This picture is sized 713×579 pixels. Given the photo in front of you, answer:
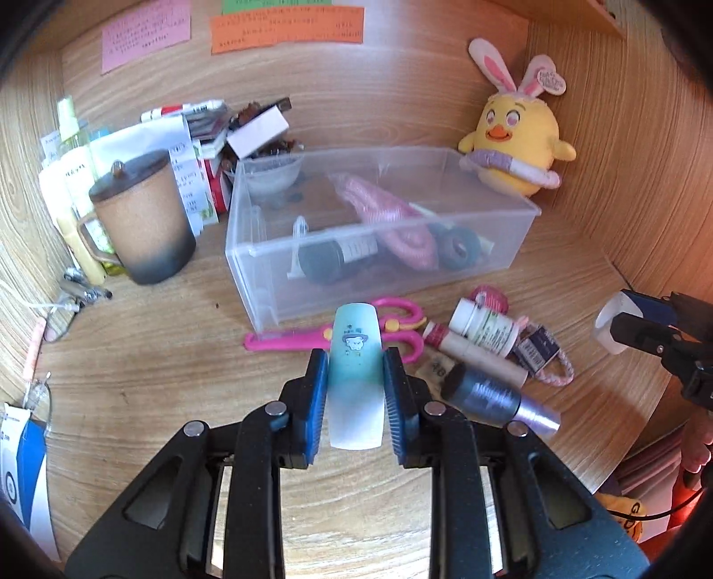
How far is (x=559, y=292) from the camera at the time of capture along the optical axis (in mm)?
237

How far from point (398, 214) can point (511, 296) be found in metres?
0.134

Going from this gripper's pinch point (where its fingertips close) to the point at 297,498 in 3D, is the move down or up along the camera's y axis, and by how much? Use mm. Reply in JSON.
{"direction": "down", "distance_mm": 81}

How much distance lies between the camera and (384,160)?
29.3cm

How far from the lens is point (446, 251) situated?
0.205m

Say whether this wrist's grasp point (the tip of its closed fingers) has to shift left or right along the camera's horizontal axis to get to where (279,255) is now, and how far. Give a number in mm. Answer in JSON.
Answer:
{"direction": "left", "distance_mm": 44}

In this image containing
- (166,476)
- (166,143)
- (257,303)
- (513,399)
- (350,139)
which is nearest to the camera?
(166,476)

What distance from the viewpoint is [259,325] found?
7.47 inches

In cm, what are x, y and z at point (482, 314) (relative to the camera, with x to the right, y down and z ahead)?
(8.8, 1.8, 17.8)

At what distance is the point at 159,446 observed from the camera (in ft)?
0.405

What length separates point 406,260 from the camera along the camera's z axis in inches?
7.80

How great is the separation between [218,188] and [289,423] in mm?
290

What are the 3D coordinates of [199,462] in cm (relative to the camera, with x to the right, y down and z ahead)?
(-4.2, 4.6, 5.3)

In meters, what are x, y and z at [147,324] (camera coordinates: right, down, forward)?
(-0.187, 0.032, 0.192)

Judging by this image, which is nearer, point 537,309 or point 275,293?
point 275,293

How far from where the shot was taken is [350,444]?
0.107m

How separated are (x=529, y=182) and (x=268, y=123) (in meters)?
0.354

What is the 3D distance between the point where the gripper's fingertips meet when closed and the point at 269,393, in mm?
73

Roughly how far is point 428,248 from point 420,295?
4.8 cm

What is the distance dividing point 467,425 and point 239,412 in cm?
14.1

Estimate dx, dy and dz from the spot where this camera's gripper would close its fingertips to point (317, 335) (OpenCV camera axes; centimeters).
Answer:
(-2.7, -0.2, 5.7)

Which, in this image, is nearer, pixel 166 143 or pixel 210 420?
pixel 210 420

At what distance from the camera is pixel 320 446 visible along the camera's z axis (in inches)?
5.53

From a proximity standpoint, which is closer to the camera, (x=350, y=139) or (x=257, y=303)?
(x=257, y=303)

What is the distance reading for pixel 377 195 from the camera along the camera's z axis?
0.763 feet

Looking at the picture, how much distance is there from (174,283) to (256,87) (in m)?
0.281

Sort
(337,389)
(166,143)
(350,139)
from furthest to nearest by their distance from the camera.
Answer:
1. (350,139)
2. (166,143)
3. (337,389)
